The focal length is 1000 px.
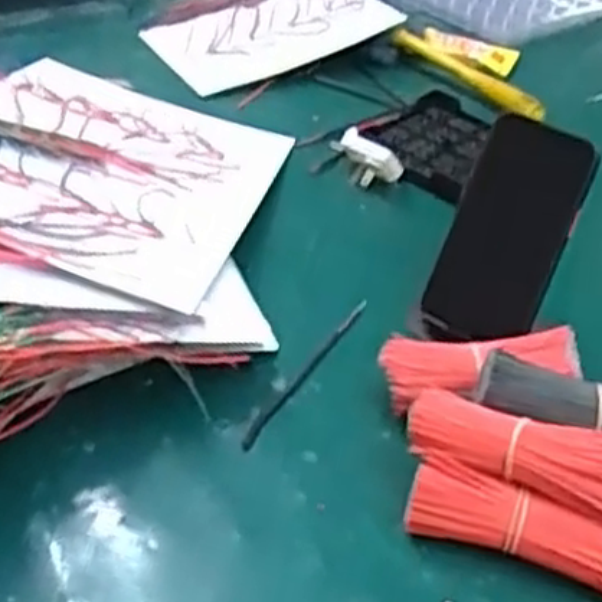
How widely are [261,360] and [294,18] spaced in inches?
19.03

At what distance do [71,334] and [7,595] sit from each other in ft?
0.42

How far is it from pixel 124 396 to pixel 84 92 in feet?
1.03

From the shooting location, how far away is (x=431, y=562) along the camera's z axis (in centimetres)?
53.4

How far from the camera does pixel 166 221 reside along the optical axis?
2.234 ft

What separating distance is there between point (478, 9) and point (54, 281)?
0.65 m

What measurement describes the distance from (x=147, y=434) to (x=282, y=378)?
89mm

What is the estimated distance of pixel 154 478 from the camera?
0.57m

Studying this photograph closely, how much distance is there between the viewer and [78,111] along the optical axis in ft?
2.59

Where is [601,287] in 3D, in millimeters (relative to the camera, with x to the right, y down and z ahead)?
(302, -13, 1001)

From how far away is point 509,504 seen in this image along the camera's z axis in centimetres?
52.5

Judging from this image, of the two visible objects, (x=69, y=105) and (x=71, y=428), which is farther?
(x=69, y=105)

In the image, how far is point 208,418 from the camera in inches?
23.85

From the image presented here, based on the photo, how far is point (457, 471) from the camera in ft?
1.75

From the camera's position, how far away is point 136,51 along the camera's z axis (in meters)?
0.99

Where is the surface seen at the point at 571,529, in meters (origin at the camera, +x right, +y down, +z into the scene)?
(0.136, 0.113, 0.517)

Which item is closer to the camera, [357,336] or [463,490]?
[463,490]

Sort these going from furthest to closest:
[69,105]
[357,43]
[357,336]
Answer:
1. [357,43]
2. [69,105]
3. [357,336]

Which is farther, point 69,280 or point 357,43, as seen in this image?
point 357,43

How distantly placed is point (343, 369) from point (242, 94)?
35.7 centimetres

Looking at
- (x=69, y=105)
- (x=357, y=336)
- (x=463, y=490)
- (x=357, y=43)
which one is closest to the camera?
(x=463, y=490)

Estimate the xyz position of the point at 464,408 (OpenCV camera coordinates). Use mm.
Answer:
(87, 56, 541)

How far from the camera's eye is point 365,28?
98.3 centimetres
